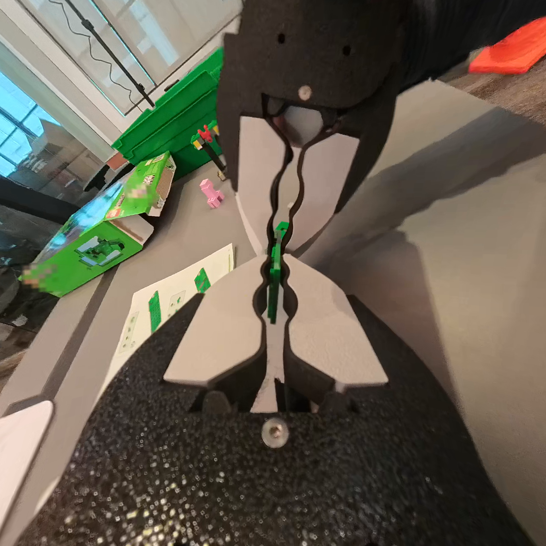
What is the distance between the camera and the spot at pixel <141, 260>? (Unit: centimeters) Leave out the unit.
40.5
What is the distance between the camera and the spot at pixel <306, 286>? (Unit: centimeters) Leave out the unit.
10.0
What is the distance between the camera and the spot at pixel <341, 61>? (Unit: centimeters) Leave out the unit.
10.5
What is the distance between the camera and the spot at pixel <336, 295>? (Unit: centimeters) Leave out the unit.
9.6
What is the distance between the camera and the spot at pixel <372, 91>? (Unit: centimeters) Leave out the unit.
10.9
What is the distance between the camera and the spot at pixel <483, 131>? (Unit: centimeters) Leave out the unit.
20.1
